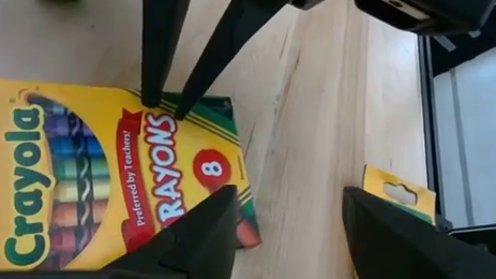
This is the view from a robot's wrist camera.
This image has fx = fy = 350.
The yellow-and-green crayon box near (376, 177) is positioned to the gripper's right.
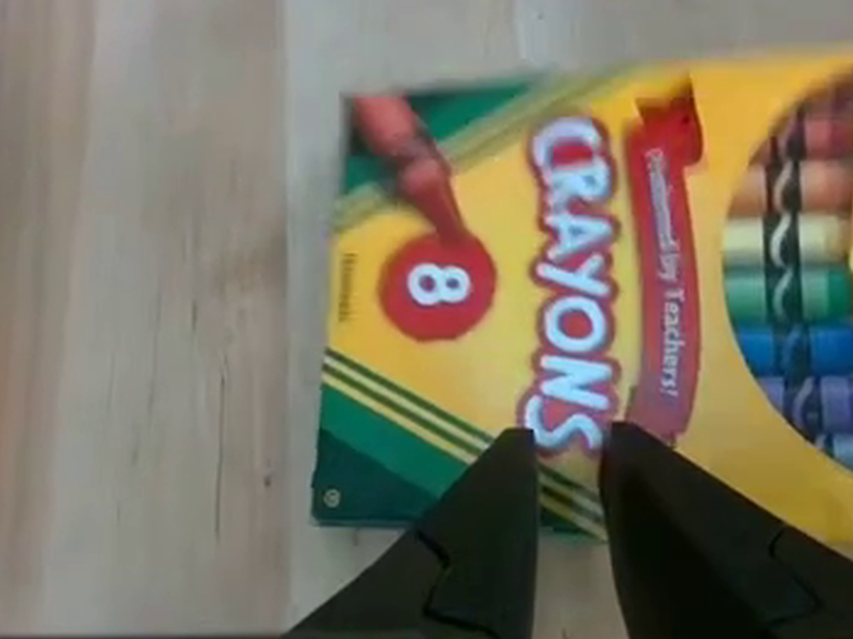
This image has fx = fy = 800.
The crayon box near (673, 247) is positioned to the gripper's right.
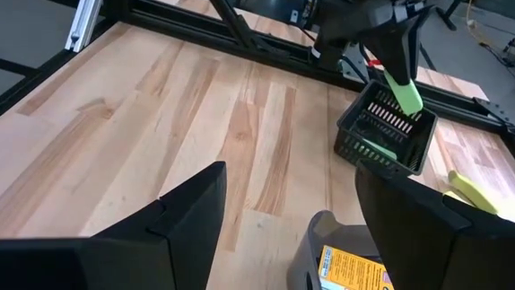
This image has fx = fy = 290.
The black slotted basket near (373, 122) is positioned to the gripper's right.
